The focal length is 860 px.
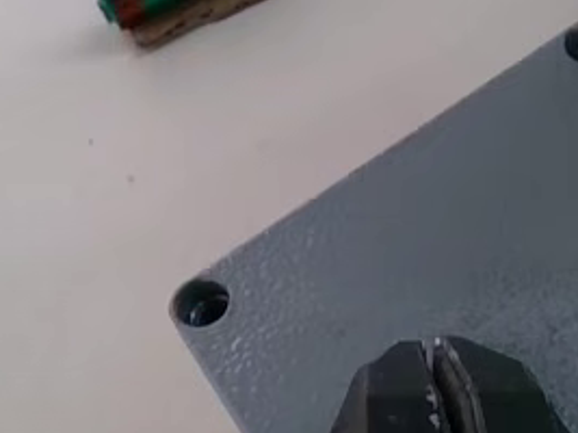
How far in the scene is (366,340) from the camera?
0.364 ft

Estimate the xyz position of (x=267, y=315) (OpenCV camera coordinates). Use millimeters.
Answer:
(-3, 14, 118)

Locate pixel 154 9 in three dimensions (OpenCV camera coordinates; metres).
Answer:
(-0.034, -0.053, 0.230)

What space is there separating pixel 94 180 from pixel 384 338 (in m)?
0.123

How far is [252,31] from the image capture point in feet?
0.757

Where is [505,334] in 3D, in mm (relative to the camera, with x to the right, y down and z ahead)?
(28, 15, 107)

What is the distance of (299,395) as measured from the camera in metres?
0.110

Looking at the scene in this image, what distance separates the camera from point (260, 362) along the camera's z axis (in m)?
0.114

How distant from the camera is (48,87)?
0.238m

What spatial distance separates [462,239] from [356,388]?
4.1 centimetres

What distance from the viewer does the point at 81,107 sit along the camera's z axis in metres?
0.231

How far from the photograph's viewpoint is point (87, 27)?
0.248 meters

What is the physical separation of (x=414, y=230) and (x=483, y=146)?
1.7 cm

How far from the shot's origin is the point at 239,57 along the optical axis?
0.227 m

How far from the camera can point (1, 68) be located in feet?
0.812
